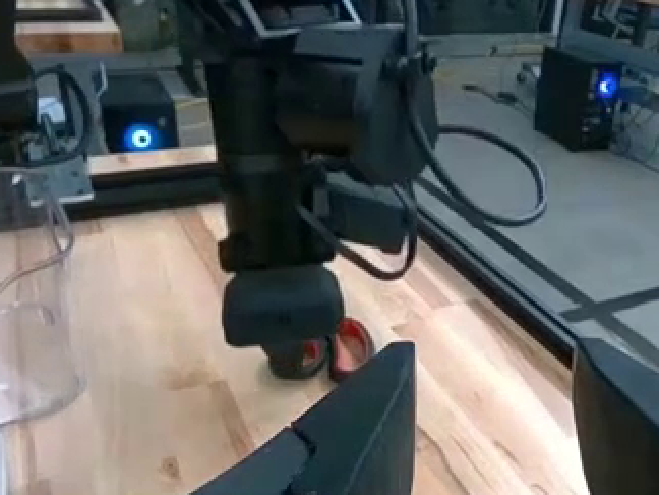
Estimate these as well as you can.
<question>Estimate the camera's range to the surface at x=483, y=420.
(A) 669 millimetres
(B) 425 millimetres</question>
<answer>(B)</answer>
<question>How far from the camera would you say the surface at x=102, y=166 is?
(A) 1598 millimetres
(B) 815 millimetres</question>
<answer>(B)</answer>
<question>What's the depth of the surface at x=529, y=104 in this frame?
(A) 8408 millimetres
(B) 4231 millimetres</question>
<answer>(B)</answer>
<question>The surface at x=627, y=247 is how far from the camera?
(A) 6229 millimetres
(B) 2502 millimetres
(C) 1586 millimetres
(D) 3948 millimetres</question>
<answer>(B)</answer>
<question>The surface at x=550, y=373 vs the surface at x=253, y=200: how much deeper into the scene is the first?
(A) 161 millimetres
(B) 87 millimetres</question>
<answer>(B)</answer>
